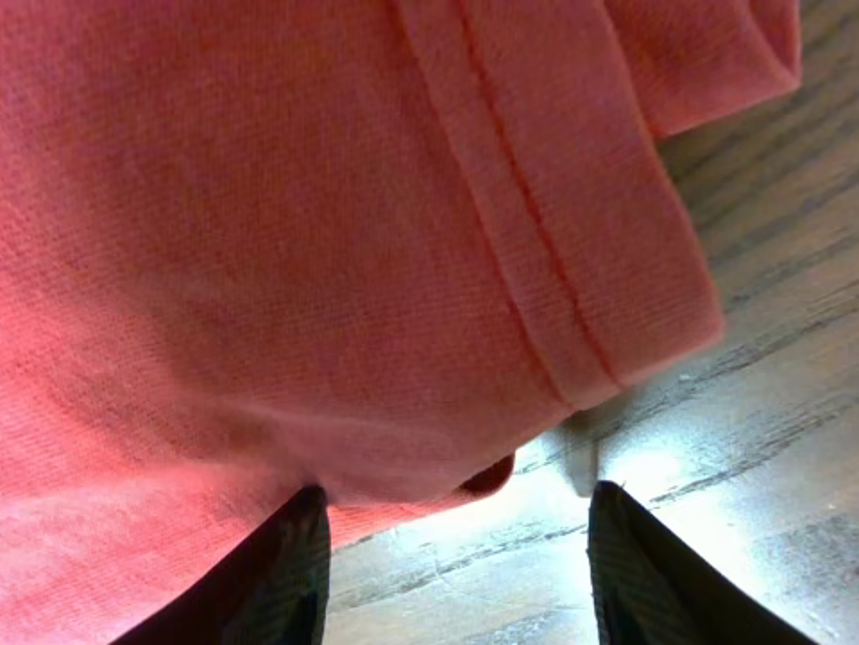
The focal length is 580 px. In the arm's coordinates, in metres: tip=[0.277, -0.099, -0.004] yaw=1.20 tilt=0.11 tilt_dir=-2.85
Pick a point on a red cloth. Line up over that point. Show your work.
Red cloth: pixel (290, 239)
Spot straight below the gripper: (458, 492)
Offset right in the picture ≈ -0.017 m
Offset up in the picture ≈ 0.051 m
Picture right, in the arm's axes = (cos(yaw), sin(yaw)) = (cos(1.20), sin(1.20)) = (0.362, 0.932)
Picture up, in the arm's axes = (-sin(yaw), cos(yaw)) = (-0.932, 0.362)
Move = offset right × picture right + offset up × picture up = -0.017 × (0.362, 0.932) + 0.051 × (-0.932, 0.362) = (-0.054, 0.003) m
New position = tip + move = (0.277, -0.099) + (-0.054, 0.003) = (0.223, -0.096) m
Length of the move = √((-0.054)² + 0.003²) = 0.054 m
Lined up to begin with (within 0.02 m)? 0.054 ≥ 0.02, so no
